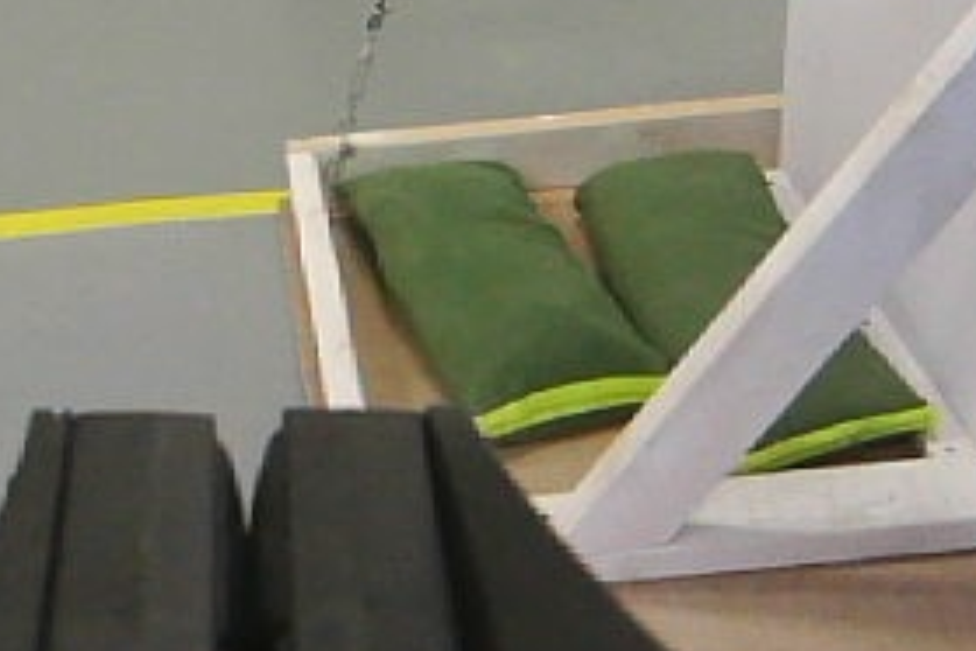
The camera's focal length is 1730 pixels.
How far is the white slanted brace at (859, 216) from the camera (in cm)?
126.8
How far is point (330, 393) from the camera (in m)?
1.526
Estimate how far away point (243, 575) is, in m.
0.103
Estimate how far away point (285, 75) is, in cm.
236.0
